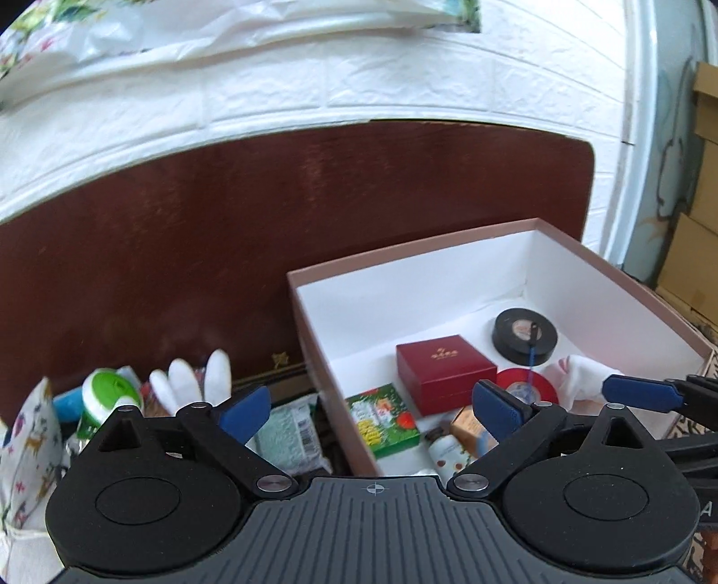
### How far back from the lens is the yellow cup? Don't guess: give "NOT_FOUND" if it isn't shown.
NOT_FOUND

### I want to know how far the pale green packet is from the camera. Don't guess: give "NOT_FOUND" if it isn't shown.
10.3 inches

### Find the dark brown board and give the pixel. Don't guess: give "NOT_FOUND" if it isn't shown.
(225, 225)

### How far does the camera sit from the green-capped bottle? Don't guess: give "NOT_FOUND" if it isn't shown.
7.9 inches

